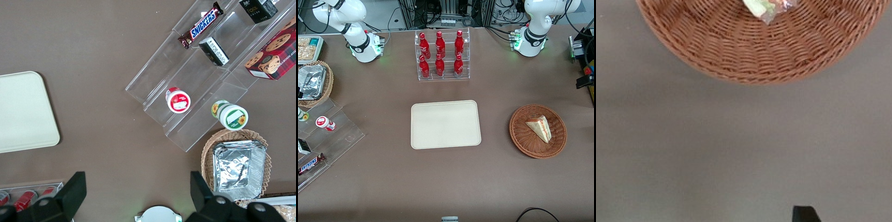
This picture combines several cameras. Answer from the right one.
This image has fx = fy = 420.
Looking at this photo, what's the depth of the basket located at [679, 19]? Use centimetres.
~48.7 cm
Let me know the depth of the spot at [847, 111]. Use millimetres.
~587 mm
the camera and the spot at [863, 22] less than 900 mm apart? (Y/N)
Y
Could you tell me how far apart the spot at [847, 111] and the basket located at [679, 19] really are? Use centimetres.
~26.3 cm
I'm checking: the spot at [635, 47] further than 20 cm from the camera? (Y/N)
Y
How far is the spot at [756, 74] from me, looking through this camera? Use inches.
~19.6 in
